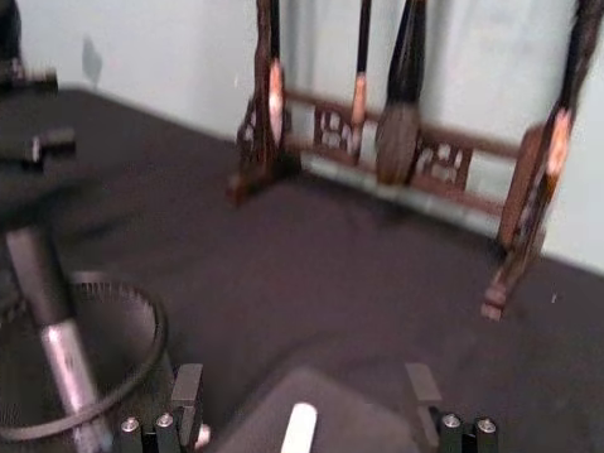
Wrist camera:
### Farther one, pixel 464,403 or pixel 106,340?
Pixel 464,403.

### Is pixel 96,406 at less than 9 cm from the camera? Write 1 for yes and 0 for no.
0

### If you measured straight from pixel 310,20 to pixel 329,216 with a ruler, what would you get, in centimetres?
18.7 cm.

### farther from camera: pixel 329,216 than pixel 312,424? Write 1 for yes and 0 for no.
1

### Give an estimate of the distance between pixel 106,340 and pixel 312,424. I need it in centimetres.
11.7 cm.

